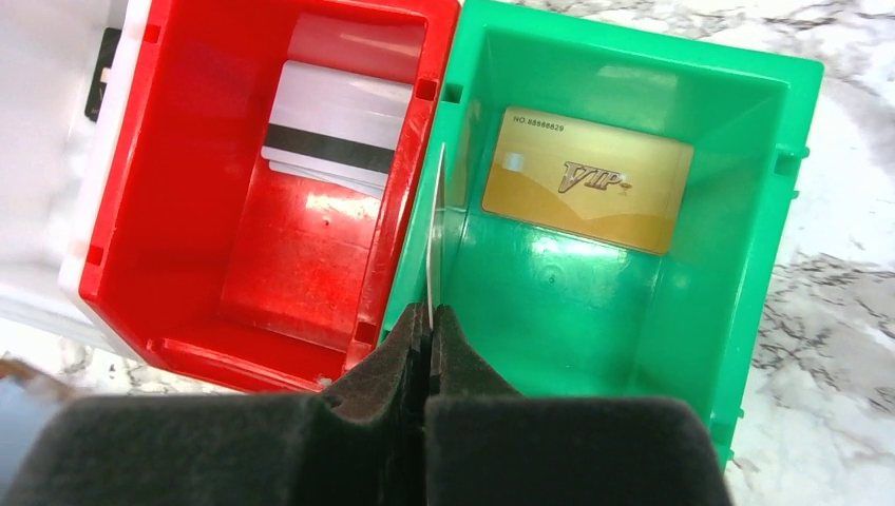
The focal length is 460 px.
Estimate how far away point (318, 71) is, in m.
0.23
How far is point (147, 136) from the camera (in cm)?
18.0
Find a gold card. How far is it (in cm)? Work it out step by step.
Position in the image: (586, 178)
Endpoints: (493, 154), (680, 201)
Span in pixels = √((680 - 493)² + (201 - 154)²) = 193 px
Physical span ≈ 9.1 cm
Depth = focal length · physical span / span in pixels = 460 · 9.1 / 193 = 21.7 cm
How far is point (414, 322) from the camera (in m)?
0.12
